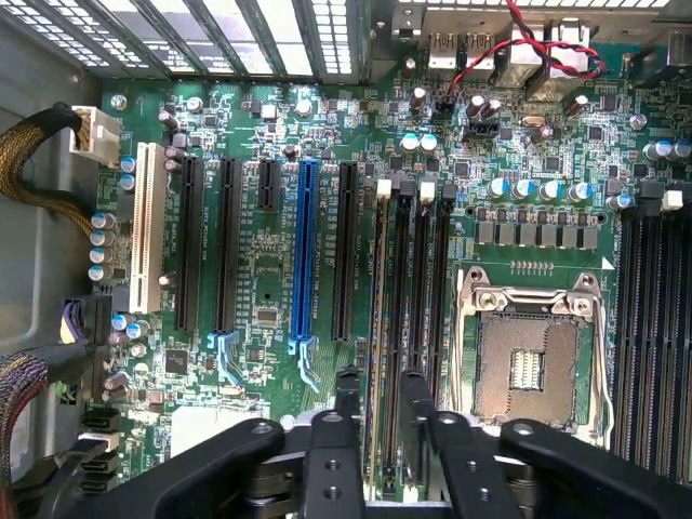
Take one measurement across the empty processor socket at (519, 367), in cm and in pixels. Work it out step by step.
Actual size ≈ 4.7 cm
Edge pixels: (479, 365), (573, 371)
Size in the image = √((573 - 479)² + (371 - 365)²) = 94 px
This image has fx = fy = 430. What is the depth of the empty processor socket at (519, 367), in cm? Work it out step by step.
Distance = focal length × actual size / size in the image = 430 × 4.7 / 94 = 21.5 cm
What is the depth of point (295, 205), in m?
0.222
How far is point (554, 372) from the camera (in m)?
0.213
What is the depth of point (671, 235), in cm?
20.9
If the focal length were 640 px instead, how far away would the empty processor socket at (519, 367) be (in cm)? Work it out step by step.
Distance = focal length × actual size / size in the image = 640 × 4.7 / 94 = 32.0 cm
